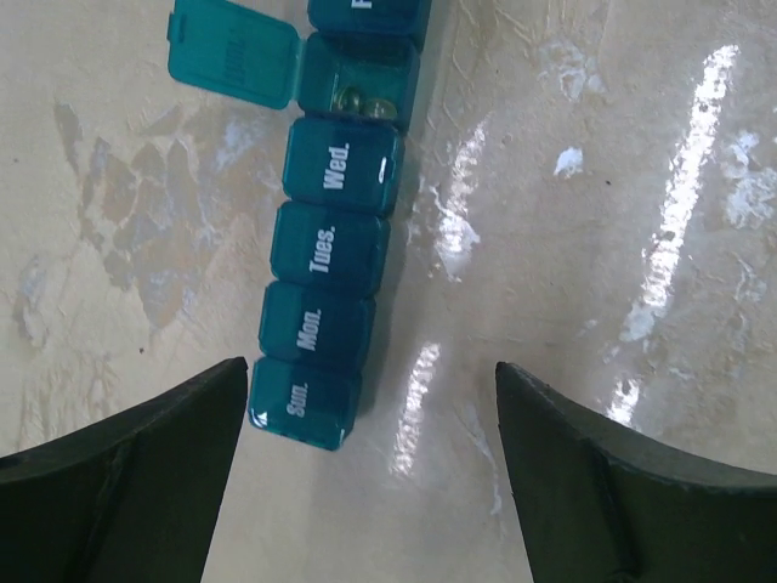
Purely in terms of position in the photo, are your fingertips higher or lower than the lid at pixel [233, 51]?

lower

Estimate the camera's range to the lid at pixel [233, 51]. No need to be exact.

around 6 inches

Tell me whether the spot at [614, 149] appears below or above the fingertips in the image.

above

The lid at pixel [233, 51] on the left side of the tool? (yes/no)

yes

